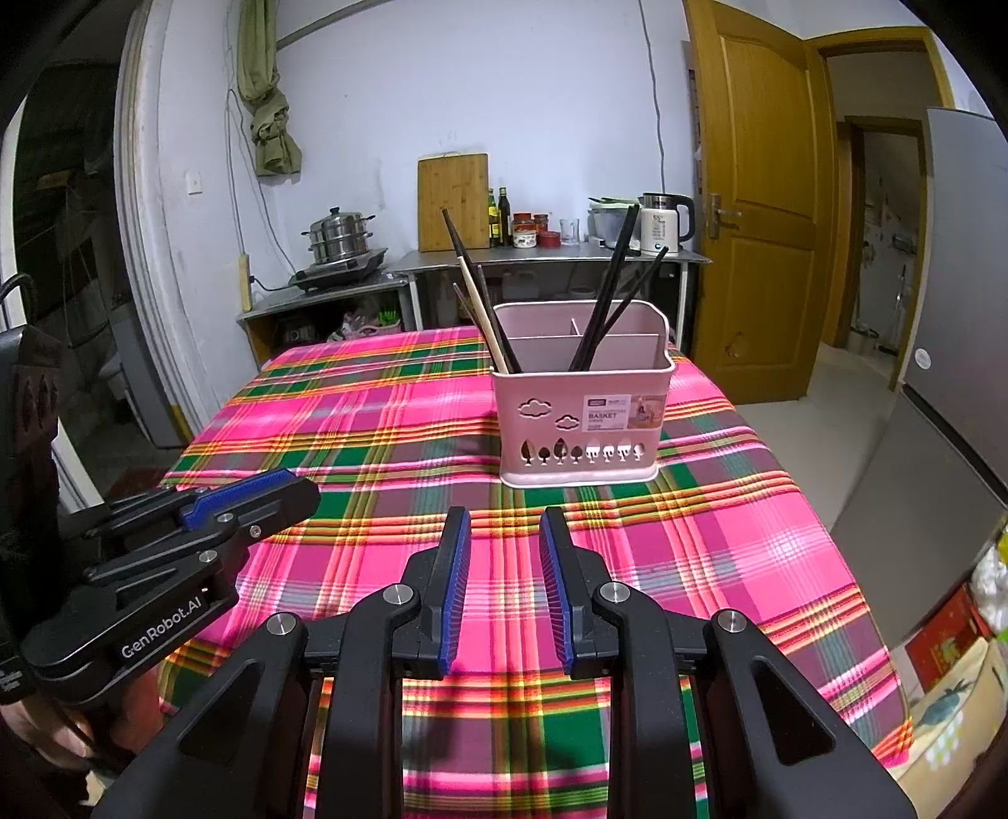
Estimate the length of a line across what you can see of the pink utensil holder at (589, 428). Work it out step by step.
Real span: about 13.8 cm
Edges: (495, 396), (668, 390)
Apparent span = sqrt((668 - 495)^2 + (396 - 390)^2) = 173 px
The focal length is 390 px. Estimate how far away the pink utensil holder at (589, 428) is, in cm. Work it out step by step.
Distance from the camera = focal length * real span / apparent span = 390 * 13.8 / 173 = 31.1 cm
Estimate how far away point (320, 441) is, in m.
0.43
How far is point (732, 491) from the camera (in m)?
0.31
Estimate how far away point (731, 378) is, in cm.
159.0
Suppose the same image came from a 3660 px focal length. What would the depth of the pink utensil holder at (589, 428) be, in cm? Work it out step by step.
Distance from the camera = focal length * real span / apparent span = 3660 * 13.8 / 173 = 292.0 cm
